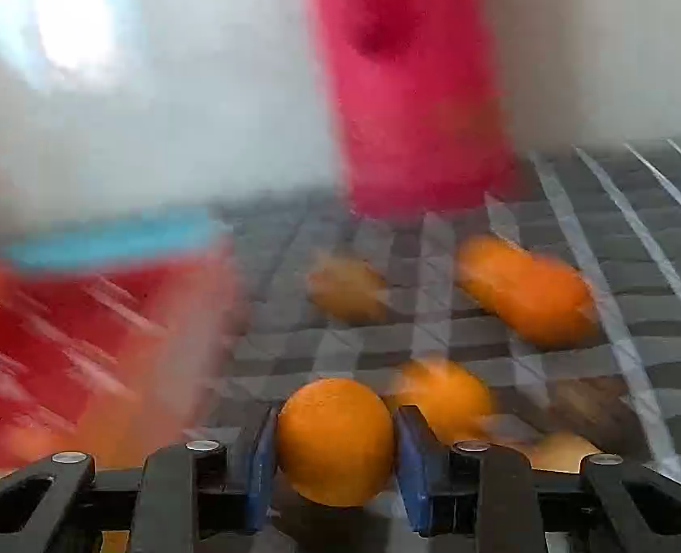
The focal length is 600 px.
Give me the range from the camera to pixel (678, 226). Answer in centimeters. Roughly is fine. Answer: approximately 35 centimeters
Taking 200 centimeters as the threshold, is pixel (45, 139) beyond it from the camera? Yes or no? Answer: no
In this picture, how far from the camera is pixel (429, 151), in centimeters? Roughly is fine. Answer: approximately 43 centimeters
